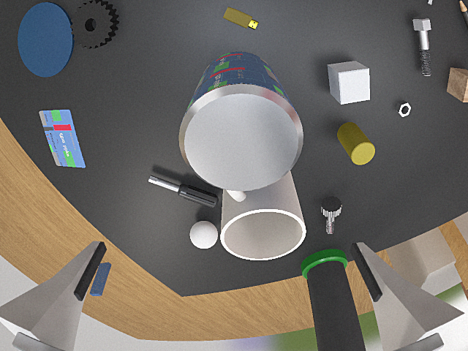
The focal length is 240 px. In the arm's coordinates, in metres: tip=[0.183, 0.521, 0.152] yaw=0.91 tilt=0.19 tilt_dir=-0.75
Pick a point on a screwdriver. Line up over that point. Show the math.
Screwdriver: pixel (188, 192)
Where the gripper would land: (230, 162)
Gap right in the image ≈ -0.051 m
Gap up in the image ≈ -0.114 m
Image right, in the arm's axes = (cos(yaw), sin(yaw)) = (cos(0.91), sin(0.91)) = (0.614, 0.790)
Image up, in the arm's axes = (-sin(yaw), cos(yaw)) = (-0.790, 0.614)
Move = gap right · image right + gap up · image up = -0.051 · (0.614, 0.790) + (-0.114) · (-0.790, 0.614) = (0.059, -0.110) m
Goal = tip + move = (0.183, 0.521) + (0.059, -0.110) = (0.242, 0.411) m
Distance to move = √(0.059² + (-0.110)²) = 0.125 m
Lined up to begin with (within 0.02 m)? 0.125 ≥ 0.02, so no
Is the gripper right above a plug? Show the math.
Plug: pixel (240, 18)
Where the gripper would land: (230, 162)
Gap right in the image ≈ 0.005 m
Gap up in the image ≈ 0.078 m
Image right, in the arm's axes = (cos(yaw), sin(yaw)) = (cos(0.91), sin(0.91)) = (0.614, 0.790)
Image up, in the arm's axes = (-sin(yaw), cos(yaw)) = (-0.790, 0.614)
Move = gap right · image right + gap up · image up = 0.005 · (0.614, 0.790) + 0.078 · (-0.790, 0.614) = (-0.059, 0.052) m
Goal = tip + move = (0.183, 0.521) + (-0.059, 0.052) = (0.124, 0.573) m
Distance to move = √((-0.059)² + 0.052²) = 0.079 m
Lined up (within 0.02 m)? 0.079 ≥ 0.02, so no
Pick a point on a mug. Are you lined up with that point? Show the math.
Mug: pixel (262, 227)
Where the gripper would land: (230, 162)
Gap right in the image ≈ 0.037 m
Gap up in the image ≈ -0.122 m
Image right, in the arm's axes = (cos(yaw), sin(yaw)) = (cos(0.91), sin(0.91)) = (0.614, 0.790)
Image up, in the arm's axes = (-sin(yaw), cos(yaw)) = (-0.790, 0.614)
Move = gap right · image right + gap up · image up = 0.037 · (0.614, 0.790) + (-0.122) · (-0.790, 0.614) = (0.119, -0.046) m
Goal = tip + move = (0.183, 0.521) + (0.119, -0.046) = (0.302, 0.475) m
Distance to move = √(0.119² + (-0.046)²) = 0.128 m
Lined up (within 0.02 m)? 0.128 ≥ 0.02, so no
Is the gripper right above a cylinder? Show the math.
Cylinder: pixel (355, 143)
Where the gripper would land: (230, 162)
Gap right in the image ≈ 0.122 m
Gap up in the image ≈ -0.023 m (measured in the arm's xy plane; from this camera angle, the point appears above the landing spot)
Image right, in the arm's axes = (cos(yaw), sin(yaw)) = (cos(0.91), sin(0.91)) = (0.614, 0.790)
Image up, in the arm's axes = (-sin(yaw), cos(yaw)) = (-0.790, 0.614)
Move = gap right · image right + gap up · image up = 0.122 · (0.614, 0.790) + (-0.023) · (-0.790, 0.614) = (0.093, 0.082) m
Goal = tip + move = (0.183, 0.521) + (0.093, 0.082) = (0.276, 0.603) m
Distance to move = √(0.093² + 0.082²) = 0.124 m
Lined up (within 0.02 m)? 0.124 ≥ 0.02, so no
